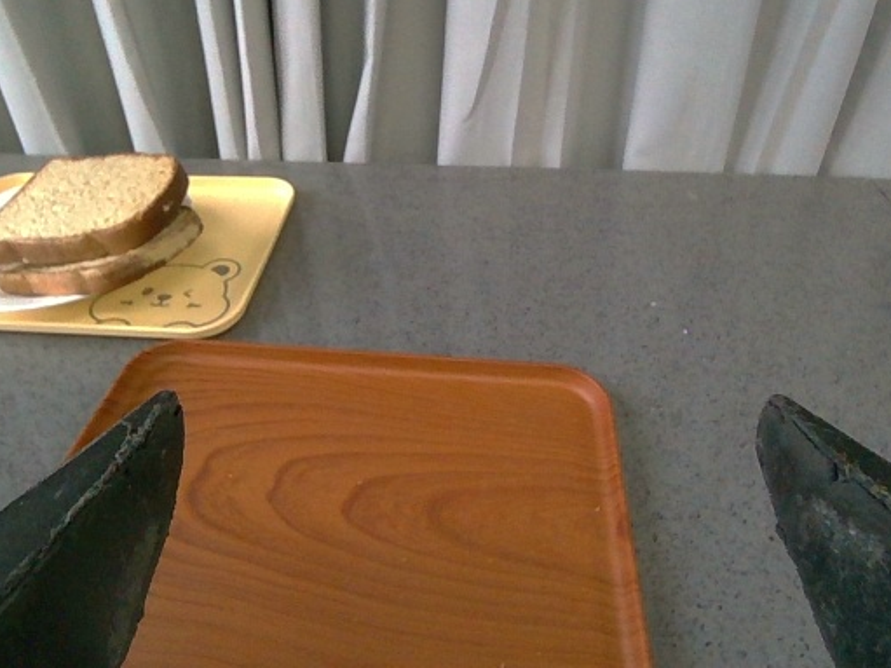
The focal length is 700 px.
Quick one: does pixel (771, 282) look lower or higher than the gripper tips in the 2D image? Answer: higher
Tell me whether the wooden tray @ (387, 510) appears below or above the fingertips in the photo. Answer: below
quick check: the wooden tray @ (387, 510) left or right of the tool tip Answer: left
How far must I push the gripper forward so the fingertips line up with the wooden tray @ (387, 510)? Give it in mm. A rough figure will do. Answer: 172
